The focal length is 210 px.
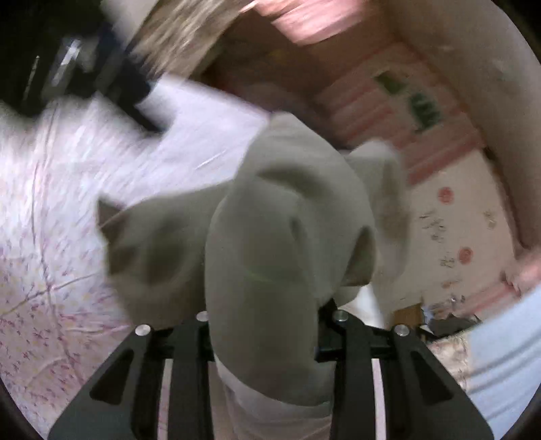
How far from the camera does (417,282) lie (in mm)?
1984

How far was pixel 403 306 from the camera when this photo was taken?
6.826 feet

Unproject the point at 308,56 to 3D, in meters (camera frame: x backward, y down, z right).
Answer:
(-2.177, -2.311, 0.514)

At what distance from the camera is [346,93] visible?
8.919ft

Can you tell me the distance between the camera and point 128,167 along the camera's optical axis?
17.4 centimetres

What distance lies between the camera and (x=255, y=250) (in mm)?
66

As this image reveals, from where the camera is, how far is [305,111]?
5.911ft

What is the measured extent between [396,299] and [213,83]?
10.577 ft

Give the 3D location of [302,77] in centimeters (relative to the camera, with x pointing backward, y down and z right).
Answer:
(-253.8, -216.5, 47.2)

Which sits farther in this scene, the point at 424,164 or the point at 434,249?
the point at 424,164

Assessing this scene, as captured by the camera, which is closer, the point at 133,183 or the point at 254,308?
the point at 254,308

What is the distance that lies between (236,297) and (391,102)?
134.08 inches

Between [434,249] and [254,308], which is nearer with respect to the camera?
[254,308]

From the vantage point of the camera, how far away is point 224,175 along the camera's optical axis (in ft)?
0.912

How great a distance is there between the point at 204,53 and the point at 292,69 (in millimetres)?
2081

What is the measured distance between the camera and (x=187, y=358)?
0.057 meters

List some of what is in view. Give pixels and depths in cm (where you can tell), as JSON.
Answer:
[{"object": "grey garment", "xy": [270, 237], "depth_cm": 6.6}, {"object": "sheet", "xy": [50, 237]}]

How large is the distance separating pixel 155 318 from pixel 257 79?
71.11 inches
